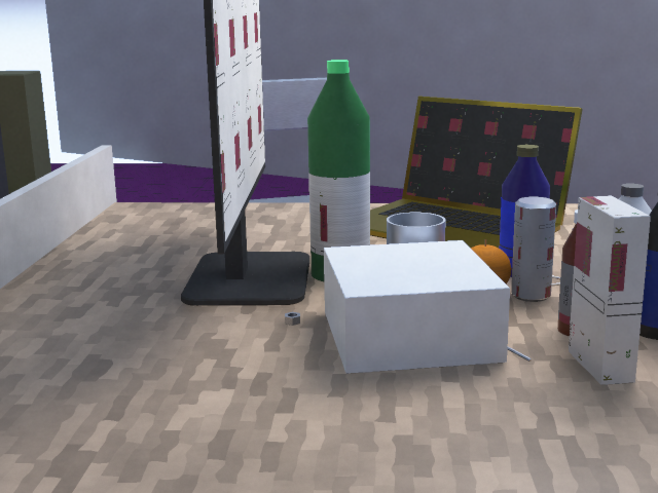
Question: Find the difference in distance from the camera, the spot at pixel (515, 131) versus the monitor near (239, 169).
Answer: around 1.4ft

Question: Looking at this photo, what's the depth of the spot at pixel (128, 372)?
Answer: around 3.2ft

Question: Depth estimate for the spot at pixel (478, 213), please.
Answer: around 5.2ft

